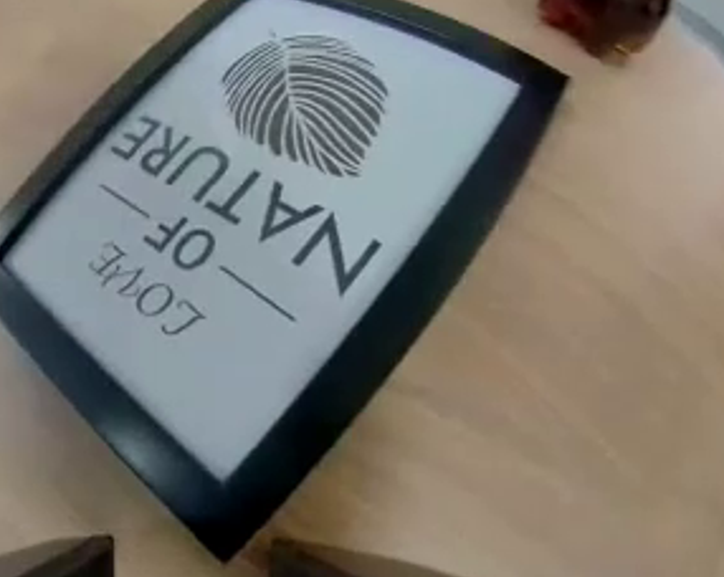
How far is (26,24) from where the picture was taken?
199mm

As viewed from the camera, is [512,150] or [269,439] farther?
[512,150]

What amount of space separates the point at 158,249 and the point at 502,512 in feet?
0.468

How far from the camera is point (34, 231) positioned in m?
0.117

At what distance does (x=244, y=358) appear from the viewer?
10.9 cm

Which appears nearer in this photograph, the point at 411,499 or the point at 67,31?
the point at 411,499

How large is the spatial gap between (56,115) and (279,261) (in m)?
0.160

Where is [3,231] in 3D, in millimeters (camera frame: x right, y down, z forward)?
(-142, -32, 113)

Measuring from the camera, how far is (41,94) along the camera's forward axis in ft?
0.540

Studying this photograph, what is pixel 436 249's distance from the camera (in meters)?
0.129

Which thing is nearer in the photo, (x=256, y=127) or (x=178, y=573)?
(x=178, y=573)

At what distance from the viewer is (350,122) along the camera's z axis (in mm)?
152

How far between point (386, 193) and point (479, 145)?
0.124ft

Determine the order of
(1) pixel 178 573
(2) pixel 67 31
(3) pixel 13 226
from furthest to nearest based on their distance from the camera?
(2) pixel 67 31 > (3) pixel 13 226 > (1) pixel 178 573

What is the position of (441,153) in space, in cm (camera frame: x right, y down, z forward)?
(2.9, -4.7, 14.3)

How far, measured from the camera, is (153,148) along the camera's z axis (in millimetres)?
131

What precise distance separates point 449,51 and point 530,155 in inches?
2.26

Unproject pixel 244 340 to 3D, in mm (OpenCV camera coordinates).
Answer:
(-34, 15, 111)

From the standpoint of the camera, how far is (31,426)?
10.1 cm

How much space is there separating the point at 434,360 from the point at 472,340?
14 mm

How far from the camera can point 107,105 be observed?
0.458 feet

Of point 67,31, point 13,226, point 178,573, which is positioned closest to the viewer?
point 178,573

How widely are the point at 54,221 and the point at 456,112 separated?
162mm
